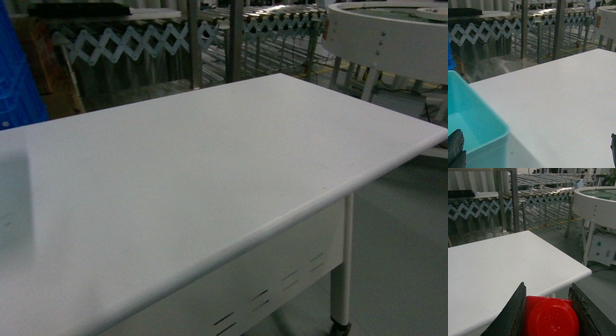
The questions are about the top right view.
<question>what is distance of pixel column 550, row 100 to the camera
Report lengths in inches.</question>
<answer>19.4 inches.</answer>
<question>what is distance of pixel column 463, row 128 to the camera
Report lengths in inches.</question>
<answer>14.3 inches.</answer>
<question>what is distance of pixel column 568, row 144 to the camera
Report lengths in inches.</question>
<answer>13.6 inches.</answer>
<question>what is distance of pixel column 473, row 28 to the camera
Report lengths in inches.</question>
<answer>54.1 inches.</answer>
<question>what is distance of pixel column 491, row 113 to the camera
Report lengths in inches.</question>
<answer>9.7 inches.</answer>
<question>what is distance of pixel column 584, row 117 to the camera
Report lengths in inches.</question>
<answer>16.8 inches.</answer>
